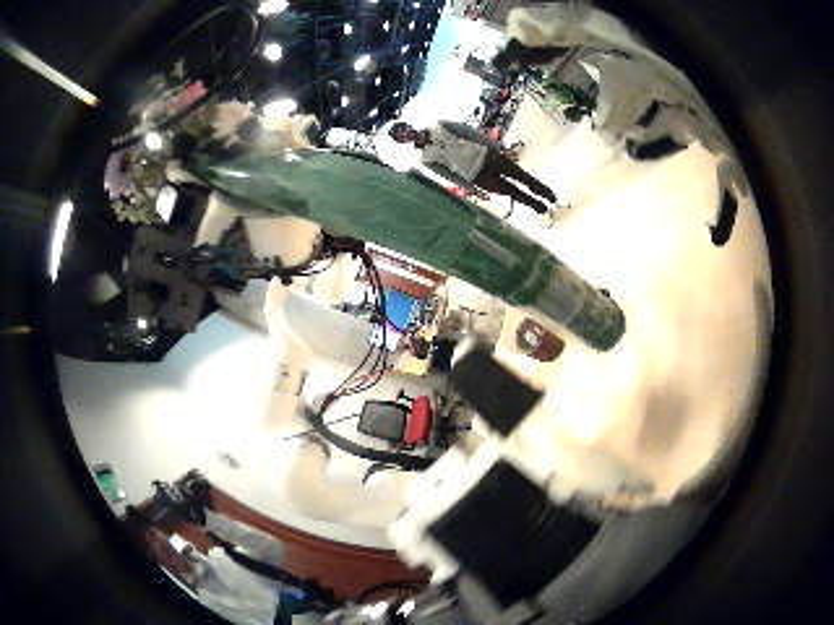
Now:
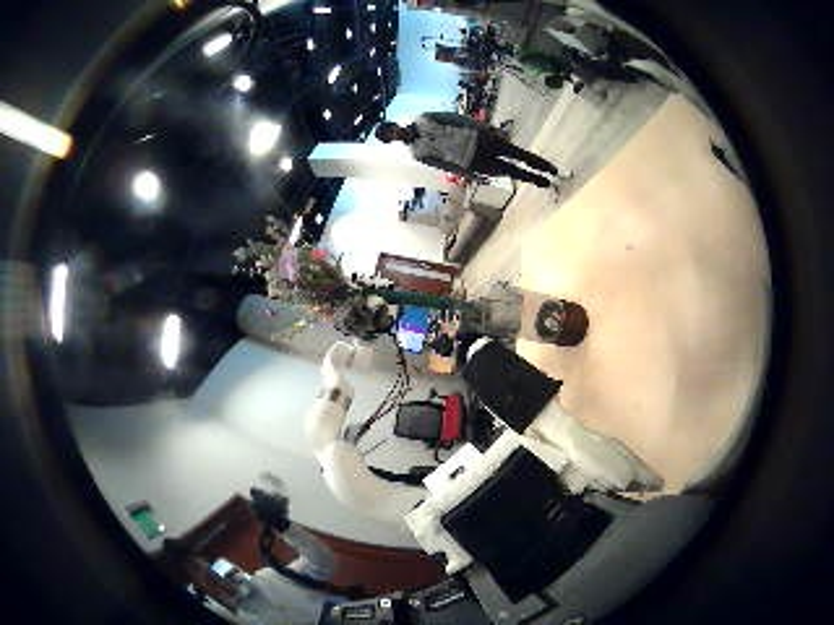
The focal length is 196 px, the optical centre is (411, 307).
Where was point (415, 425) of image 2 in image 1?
[379, 424]
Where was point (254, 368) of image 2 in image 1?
[223, 342]
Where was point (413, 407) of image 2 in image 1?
[378, 406]
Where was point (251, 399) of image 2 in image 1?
[217, 374]
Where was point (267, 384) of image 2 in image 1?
[234, 360]
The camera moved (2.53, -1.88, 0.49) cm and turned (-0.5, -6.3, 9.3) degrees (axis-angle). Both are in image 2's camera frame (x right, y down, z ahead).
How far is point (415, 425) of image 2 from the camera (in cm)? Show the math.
Match in image 1: (379, 424)
Lens distortion: too large to triangulate
Estimated depth ≈ 191.6 cm
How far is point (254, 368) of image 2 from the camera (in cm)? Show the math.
Match in image 1: (223, 342)
Lens distortion: too large to triangulate
Estimated depth ≈ 192.6 cm
